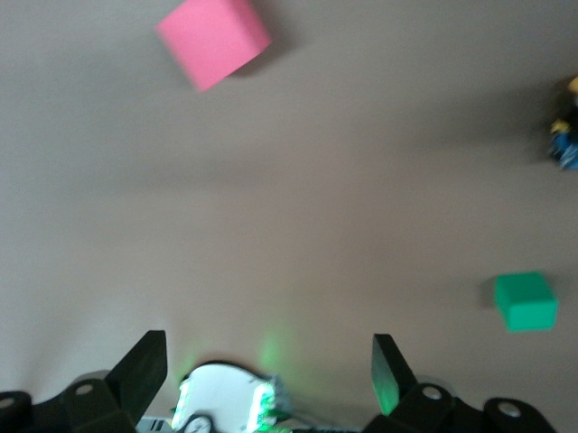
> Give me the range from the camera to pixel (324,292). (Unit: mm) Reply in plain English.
From the lens, pixel (324,292) is about 504 millimeters away.
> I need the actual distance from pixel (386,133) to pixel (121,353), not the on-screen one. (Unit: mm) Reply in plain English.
The segment joining pixel (386,133) and pixel (121,353) has a length of 641 millimeters.
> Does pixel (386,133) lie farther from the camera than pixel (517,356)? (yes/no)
No
